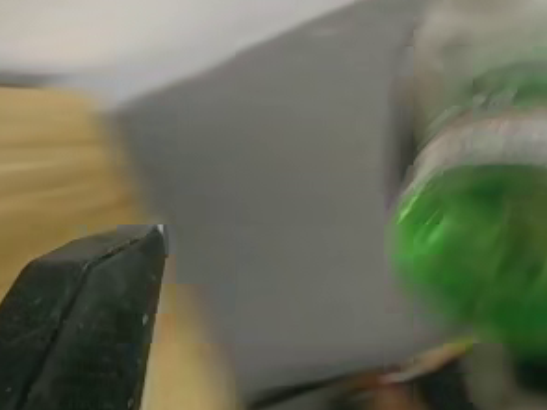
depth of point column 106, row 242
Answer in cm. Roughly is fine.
9 centimeters

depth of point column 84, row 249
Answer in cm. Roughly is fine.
9 centimeters

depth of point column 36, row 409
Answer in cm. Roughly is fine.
7 centimeters

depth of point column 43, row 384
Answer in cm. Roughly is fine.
7 centimeters

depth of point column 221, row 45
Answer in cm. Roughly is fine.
67 centimeters

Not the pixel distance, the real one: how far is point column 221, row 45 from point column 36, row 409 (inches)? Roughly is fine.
25 inches

